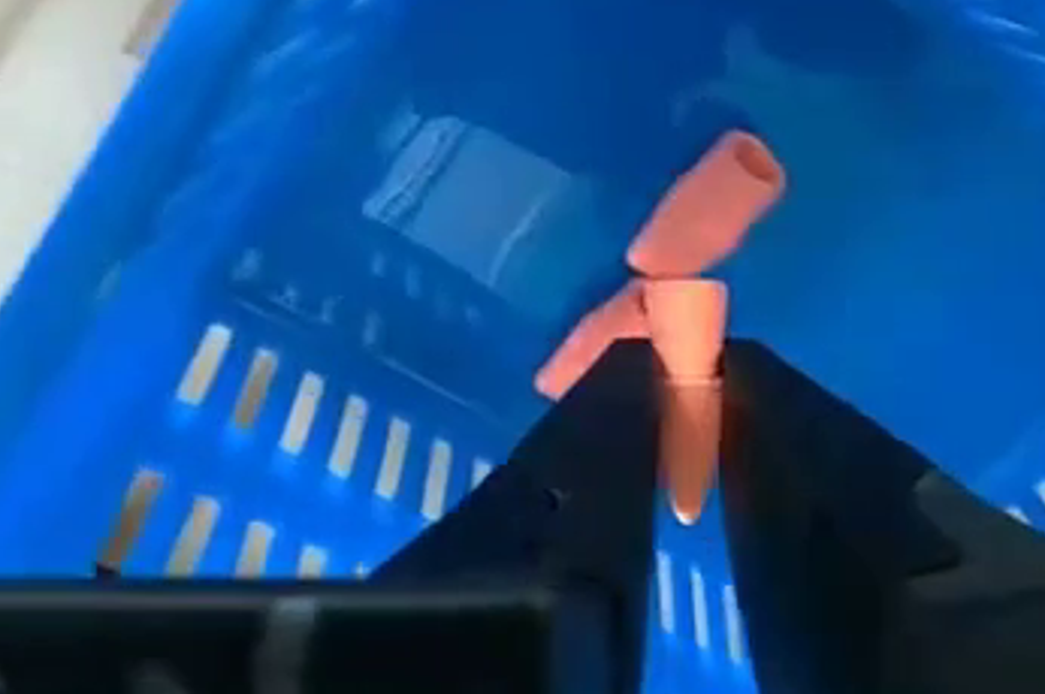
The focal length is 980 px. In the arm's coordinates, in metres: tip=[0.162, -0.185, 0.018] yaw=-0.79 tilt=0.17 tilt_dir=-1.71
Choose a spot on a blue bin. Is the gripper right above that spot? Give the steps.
Blue bin: pixel (542, 28)
Going straight down, the gripper lands at: (663, 261)
Offset right in the image ~ -0.016 m
Offset up in the image ~ 0.032 m
Image right, in the arm's axes = (cos(yaw), sin(yaw)) = (cos(-0.79), sin(-0.79)) = (0.704, -0.710)
Image up, in the arm's axes = (-sin(yaw), cos(yaw)) = (0.710, 0.704)
Move = offset right * image right + offset up * image up = -0.016 * (0.704, -0.710) + 0.032 * (0.710, 0.704) = (0.011, 0.034) m
Goal = tip + move = (0.162, -0.185) + (0.011, 0.034) = (0.173, -0.151) m
Distance to move = sqrt(0.011**2 + 0.034**2) = 0.036 m
Lined up (within 0.02 m)? 0.036 >= 0.02, so no
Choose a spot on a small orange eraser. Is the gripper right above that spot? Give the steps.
Small orange eraser: pixel (684, 393)
Going straight down, the gripper lands at: (663, 261)
Offset right in the image ~ -0.004 m
Offset up in the image ~ 0.006 m (as if seen from straight overhead; perspective puts the point's pixel below the landing spot)
Image right, in the arm's axes = (cos(yaw), sin(yaw)) = (cos(-0.79), sin(-0.79)) = (0.704, -0.710)
Image up, in the arm's axes = (-sin(yaw), cos(yaw)) = (0.710, 0.704)
Move = offset right * image right + offset up * image up = -0.004 * (0.704, -0.710) + 0.006 * (0.710, 0.704) = (0.001, 0.007) m
Goal = tip + move = (0.162, -0.185) + (0.001, 0.007) = (0.163, -0.178) m
Distance to move = sqrt(0.001**2 + 0.007**2) = 0.007 m
Lined up (within 0.02 m)? 0.007 < 0.02, so yes
